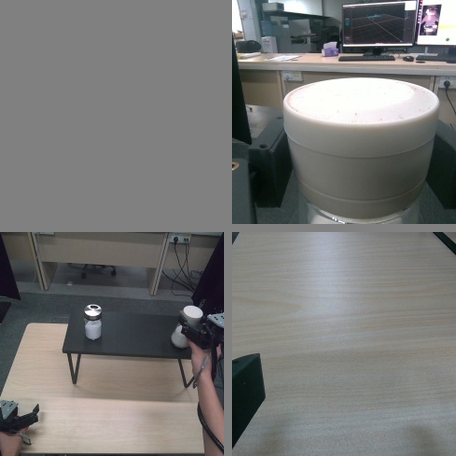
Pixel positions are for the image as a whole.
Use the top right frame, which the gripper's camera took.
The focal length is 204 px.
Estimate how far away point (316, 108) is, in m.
0.067
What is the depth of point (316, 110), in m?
0.065
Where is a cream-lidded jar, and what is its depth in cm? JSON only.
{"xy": [361, 140], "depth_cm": 5.7}
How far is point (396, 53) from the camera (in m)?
1.752
